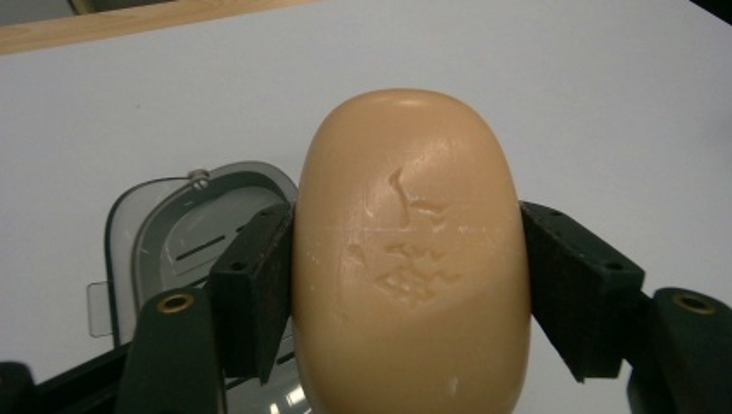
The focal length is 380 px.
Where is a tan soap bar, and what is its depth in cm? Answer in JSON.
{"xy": [413, 313], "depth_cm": 7.5}
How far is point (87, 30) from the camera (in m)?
0.310
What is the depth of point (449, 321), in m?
0.075
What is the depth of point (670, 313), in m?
0.061
